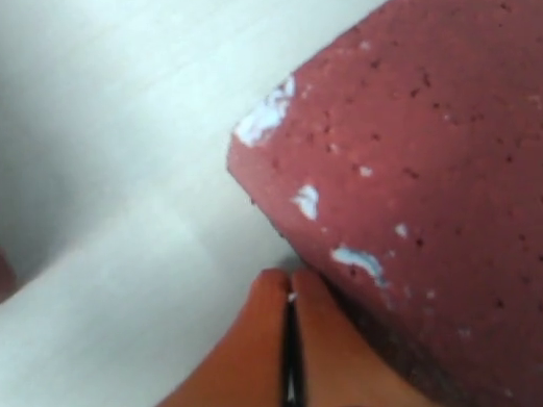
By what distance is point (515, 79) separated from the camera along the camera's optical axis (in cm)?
8.9

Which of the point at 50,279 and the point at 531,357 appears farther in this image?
the point at 50,279

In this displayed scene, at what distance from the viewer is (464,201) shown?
0.086 m

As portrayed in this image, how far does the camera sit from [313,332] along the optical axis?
0.287 ft

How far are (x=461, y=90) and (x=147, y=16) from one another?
82 mm

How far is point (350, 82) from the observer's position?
0.284 ft

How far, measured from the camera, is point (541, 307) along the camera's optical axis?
0.282ft

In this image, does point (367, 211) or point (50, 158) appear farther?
point (50, 158)

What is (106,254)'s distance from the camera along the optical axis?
0.411 ft

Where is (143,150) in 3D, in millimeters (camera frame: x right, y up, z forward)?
(-32, 13, 127)

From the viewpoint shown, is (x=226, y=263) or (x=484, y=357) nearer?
(x=484, y=357)

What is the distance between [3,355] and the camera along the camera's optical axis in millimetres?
122

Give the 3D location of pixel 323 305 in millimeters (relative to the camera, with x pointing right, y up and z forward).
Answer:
(10, -19, 97)

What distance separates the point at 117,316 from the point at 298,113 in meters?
0.071

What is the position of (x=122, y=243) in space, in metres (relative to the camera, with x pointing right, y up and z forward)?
(-0.036, -0.009, 0.126)

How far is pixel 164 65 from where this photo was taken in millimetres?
129

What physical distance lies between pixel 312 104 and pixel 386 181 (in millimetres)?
18

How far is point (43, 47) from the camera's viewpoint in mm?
126

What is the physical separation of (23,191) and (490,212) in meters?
0.102

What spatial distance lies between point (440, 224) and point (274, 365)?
3.5 centimetres
